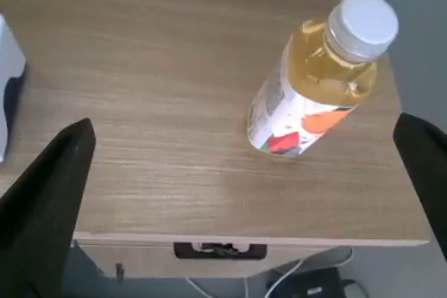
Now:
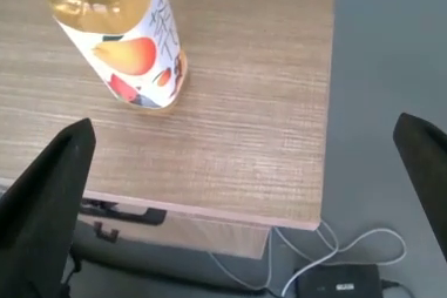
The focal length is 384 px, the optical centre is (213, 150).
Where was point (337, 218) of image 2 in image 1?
hidden
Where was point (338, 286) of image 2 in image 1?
[309, 291]
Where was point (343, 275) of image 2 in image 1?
[311, 280]
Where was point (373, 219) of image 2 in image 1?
hidden
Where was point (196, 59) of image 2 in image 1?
hidden
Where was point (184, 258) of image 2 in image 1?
[164, 287]
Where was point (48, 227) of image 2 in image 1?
on the gripper
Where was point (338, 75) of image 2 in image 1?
hidden
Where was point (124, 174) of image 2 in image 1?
[273, 216]
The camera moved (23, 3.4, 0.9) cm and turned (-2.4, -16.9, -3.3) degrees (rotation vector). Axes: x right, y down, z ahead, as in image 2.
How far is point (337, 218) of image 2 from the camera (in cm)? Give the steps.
Match in image 1: hidden, so can't triangulate
Depth ~ 102.3 cm
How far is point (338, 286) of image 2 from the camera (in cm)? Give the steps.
Match in image 1: (309, 291)
Lens distortion: small
With the camera's turn undone = (309, 291) rotated by (2.4, 16.9, 3.3) degrees = (431, 299)
Shift in x = 431 - 338 = 93 px
Pixels from centre = 431 - 213 = 218 px
Depth = (focal length * move right - pixels from centre * move ahead) / shift = (384 * 23 - 218 * 0.9) / 93 = (8832 - 196.2) / 93 = 8635.8 / 93 = 92.9 cm
